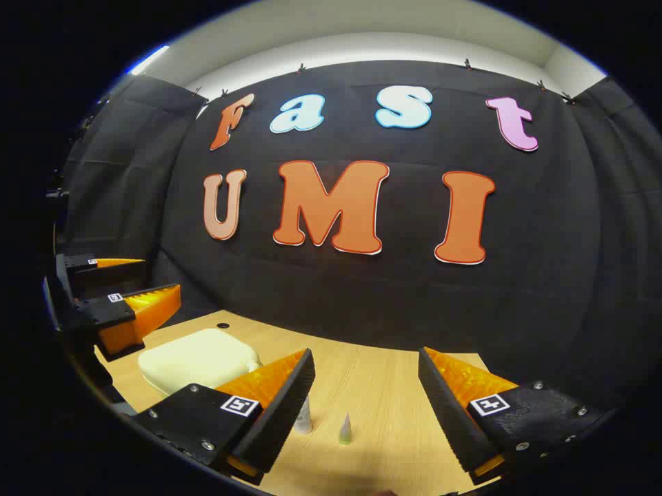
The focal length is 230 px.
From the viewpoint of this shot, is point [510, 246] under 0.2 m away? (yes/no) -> No
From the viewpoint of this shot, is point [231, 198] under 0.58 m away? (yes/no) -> No
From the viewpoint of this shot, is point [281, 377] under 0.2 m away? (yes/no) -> Yes
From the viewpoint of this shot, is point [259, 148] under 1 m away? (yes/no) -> Yes
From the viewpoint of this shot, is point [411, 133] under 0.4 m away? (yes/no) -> No
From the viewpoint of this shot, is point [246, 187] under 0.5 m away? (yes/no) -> No
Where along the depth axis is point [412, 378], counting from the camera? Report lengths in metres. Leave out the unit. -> 0.504
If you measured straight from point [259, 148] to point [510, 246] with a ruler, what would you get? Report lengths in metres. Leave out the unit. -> 0.972
